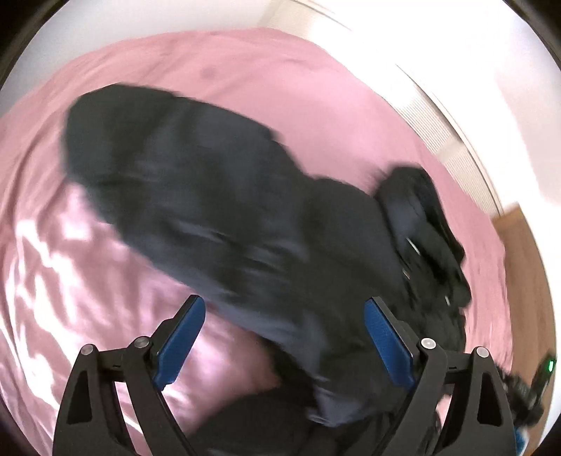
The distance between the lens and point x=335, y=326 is 19 cm.
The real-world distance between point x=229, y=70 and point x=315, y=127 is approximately 22 cm.
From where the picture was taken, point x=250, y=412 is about 15 cm away.
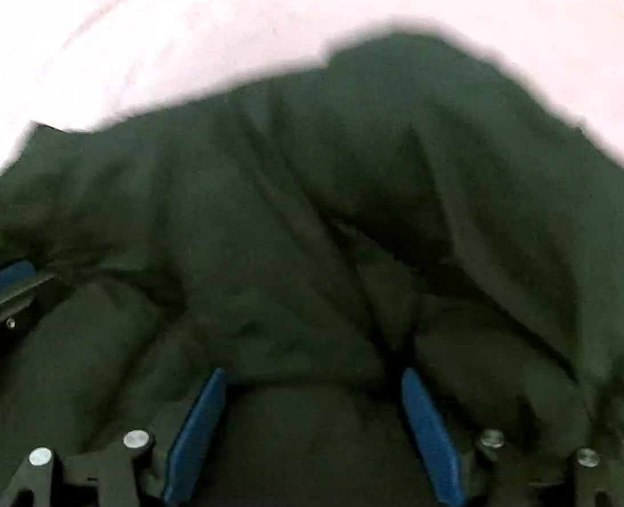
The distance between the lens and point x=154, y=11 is 48 cm.
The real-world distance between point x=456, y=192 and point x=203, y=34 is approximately 42 cm.
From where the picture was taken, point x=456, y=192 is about 11 cm away.
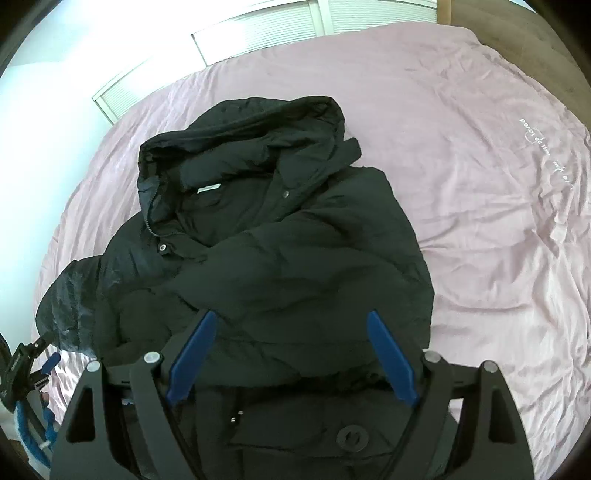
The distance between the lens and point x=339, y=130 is 36 cm.
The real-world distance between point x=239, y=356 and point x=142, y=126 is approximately 94 cm.
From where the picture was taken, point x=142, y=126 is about 67 cm away.
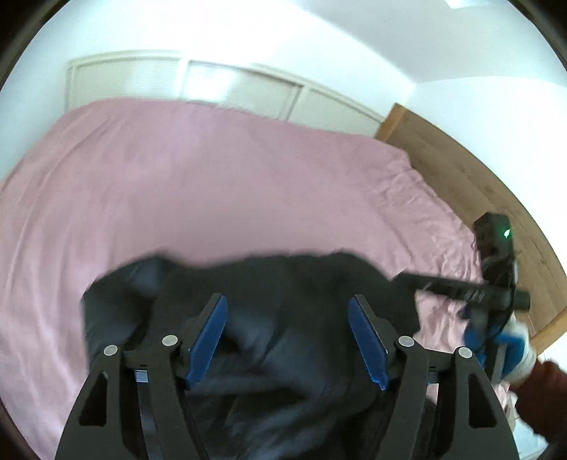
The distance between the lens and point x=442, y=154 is 101 cm.
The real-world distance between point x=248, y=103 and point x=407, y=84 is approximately 118 cm.
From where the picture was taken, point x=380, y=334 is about 8 cm away.
